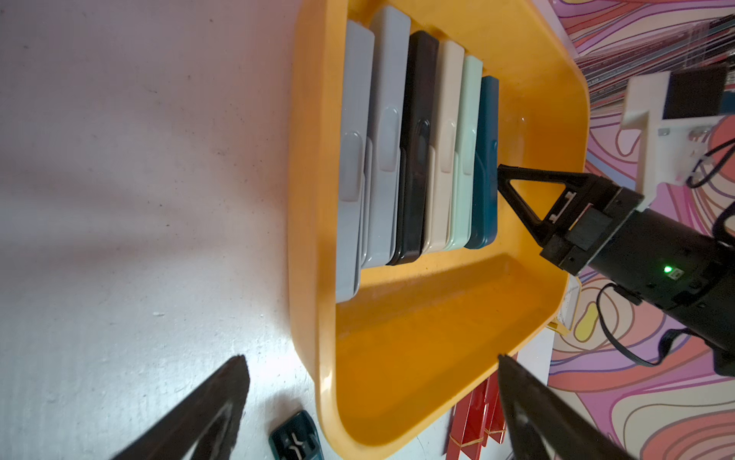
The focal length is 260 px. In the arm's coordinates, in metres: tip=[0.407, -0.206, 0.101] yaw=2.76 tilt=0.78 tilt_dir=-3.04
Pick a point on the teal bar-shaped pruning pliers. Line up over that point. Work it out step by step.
Teal bar-shaped pruning pliers: pixel (485, 159)
Going straight down, the gripper lands at: (280, 299)
Gap right in the image: about 0.163 m
Gap up in the image: about 0.084 m
Image right, in the arm's axes = (cos(yaw), sin(yaw)) = (cos(2.76), sin(2.76)) = (-0.928, 0.372)
Image up, in the arm's axes = (-sin(yaw), cos(yaw)) = (-0.372, -0.928)
Move = gap right * image right + gap up * image up = 0.163 * (-0.928, 0.372) + 0.084 * (-0.372, -0.928) = (-0.183, -0.017) m
Target = tip + move = (0.407, -0.206) + (-0.183, -0.017) = (0.224, -0.223) m
Length of the move = sqrt((-0.183)^2 + (-0.017)^2) = 0.184 m
Lined up before moving (within 0.02 m)? 0.184 >= 0.02, so no
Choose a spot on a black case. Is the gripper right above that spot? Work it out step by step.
Black case: pixel (417, 139)
Going straight down, the gripper lands at: (280, 299)
Gap right in the image: about 0.080 m
Gap up in the image: about 0.091 m
Image right, in the arm's axes = (cos(yaw), sin(yaw)) = (cos(2.76), sin(2.76)) = (-0.928, 0.372)
Image up, in the arm's axes = (-sin(yaw), cos(yaw)) = (-0.372, -0.928)
Move = gap right * image right + gap up * image up = 0.080 * (-0.928, 0.372) + 0.091 * (-0.372, -0.928) = (-0.108, -0.055) m
Target = tip + move = (0.407, -0.206) + (-0.108, -0.055) = (0.299, -0.261) m
Length of the move = sqrt((-0.108)^2 + (-0.055)^2) = 0.121 m
Lined up (within 0.02 m)? 0.121 >= 0.02, so no
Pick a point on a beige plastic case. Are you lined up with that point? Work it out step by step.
Beige plastic case: pixel (445, 139)
Going straight down, the gripper lands at: (280, 299)
Gap right in the image: about 0.109 m
Gap up in the image: about 0.094 m
Image right, in the arm's axes = (cos(yaw), sin(yaw)) = (cos(2.76), sin(2.76)) = (-0.928, 0.372)
Image up, in the arm's axes = (-sin(yaw), cos(yaw)) = (-0.372, -0.928)
Move = gap right * image right + gap up * image up = 0.109 * (-0.928, 0.372) + 0.094 * (-0.372, -0.928) = (-0.136, -0.047) m
Target = tip + move = (0.407, -0.206) + (-0.136, -0.047) = (0.271, -0.253) m
Length of the move = sqrt((-0.136)^2 + (-0.047)^2) = 0.144 m
Lined up (within 0.02 m)? 0.144 >= 0.02, so no
